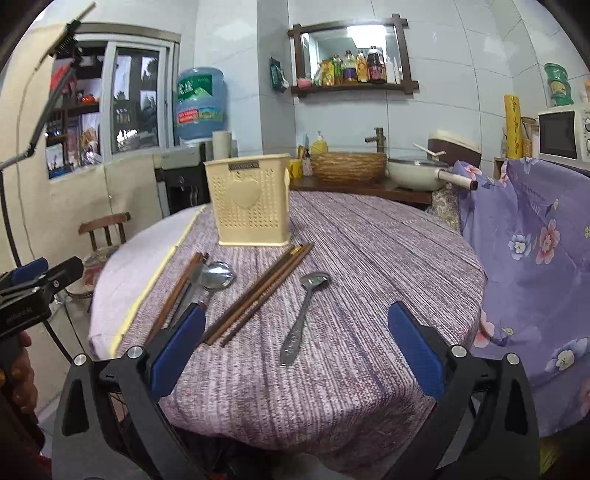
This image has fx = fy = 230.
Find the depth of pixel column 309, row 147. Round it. 135 centimetres.
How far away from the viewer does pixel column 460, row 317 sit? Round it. 19 centimetres.
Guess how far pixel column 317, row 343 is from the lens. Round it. 19 centimetres.
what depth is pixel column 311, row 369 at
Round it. 16 centimetres.
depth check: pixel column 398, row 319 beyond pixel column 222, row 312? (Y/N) N.
